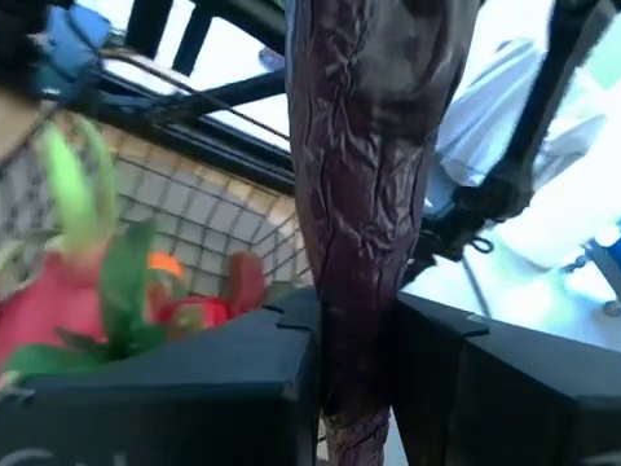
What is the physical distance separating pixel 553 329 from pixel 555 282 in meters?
0.53

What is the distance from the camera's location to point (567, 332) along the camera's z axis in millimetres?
2159

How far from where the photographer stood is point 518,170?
1.846 ft

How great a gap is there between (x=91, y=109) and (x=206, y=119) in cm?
12.9

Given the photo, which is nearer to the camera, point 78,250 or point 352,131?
point 352,131

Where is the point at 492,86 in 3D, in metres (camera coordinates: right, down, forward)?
(0.605, -0.489, 1.379)

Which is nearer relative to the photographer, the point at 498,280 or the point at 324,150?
the point at 324,150

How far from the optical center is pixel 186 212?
444 millimetres

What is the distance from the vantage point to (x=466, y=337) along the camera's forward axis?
6.3 centimetres

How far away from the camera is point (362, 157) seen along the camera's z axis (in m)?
0.08

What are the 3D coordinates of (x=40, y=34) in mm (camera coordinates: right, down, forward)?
(-263, -193, 411)

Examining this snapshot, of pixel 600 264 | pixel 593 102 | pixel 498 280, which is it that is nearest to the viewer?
pixel 593 102

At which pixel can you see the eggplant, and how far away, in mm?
(361,194), 83 mm

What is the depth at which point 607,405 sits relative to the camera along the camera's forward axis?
3.9cm

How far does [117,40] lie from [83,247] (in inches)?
17.63

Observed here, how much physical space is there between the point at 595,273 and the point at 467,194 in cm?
274.5

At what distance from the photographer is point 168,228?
16.39 inches

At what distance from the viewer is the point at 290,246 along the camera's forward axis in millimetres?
491
